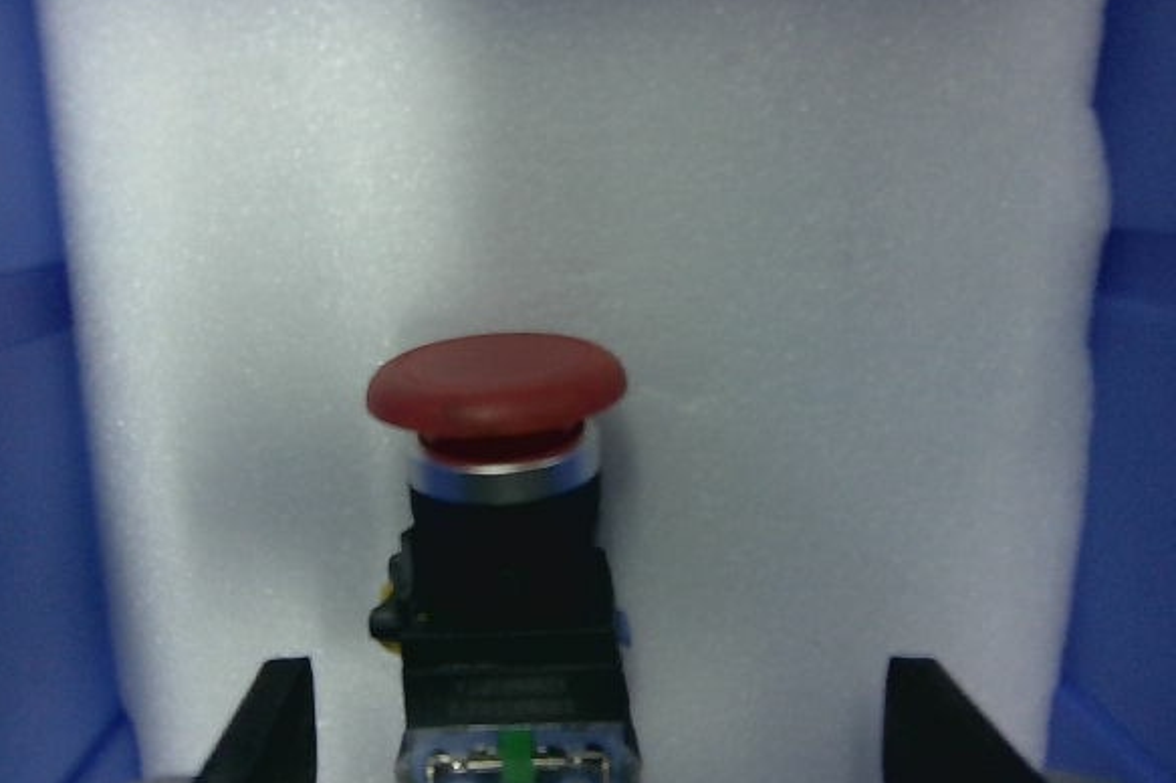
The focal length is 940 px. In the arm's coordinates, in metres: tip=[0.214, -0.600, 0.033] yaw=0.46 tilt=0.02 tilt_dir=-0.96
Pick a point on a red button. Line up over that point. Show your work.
Red button: at (464, 392)
Where the gripper would land: (608, 676)
Gap right in the picture ≈ -0.021 m
Gap up in the picture ≈ 0.055 m
Picture right, in the arm's axes = (cos(yaw), sin(yaw)) = (cos(0.46), sin(0.46)) = (0.896, 0.444)
Picture up, in the arm's axes = (-sin(yaw), cos(yaw)) = (-0.444, 0.896)
Move = gap right * picture right + gap up * picture up = -0.021 * (0.896, 0.444) + 0.055 * (-0.444, 0.896) = (-0.043, 0.040) m
New position = tip + move = (0.214, -0.600) + (-0.043, 0.040) = (0.171, -0.560) m
Length of the move = sqrt((-0.043)^2 + 0.040^2) = 0.059 m
Already lined up (within 0.02 m)? 0.059 >= 0.02, so no
